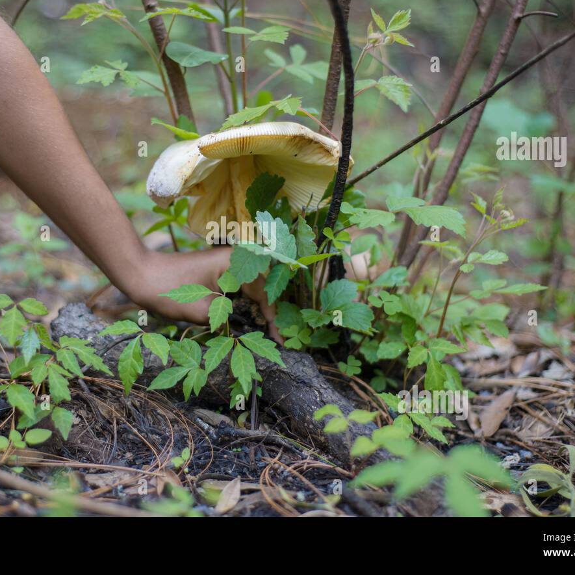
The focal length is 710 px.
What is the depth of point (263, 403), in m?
0.67
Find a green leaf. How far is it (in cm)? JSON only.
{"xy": [261, 110], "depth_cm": 55.0}
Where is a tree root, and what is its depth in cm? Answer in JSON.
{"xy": [277, 391], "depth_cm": 64.7}
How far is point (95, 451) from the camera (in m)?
0.61
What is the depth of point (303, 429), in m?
0.63
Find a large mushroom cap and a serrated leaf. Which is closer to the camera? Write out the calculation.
Large mushroom cap: pixel (238, 169), depth: about 66.3 cm
Serrated leaf: pixel (130, 364), depth: about 57.5 cm
Compare the depths: 57.5 < 66.3
Closer: serrated leaf
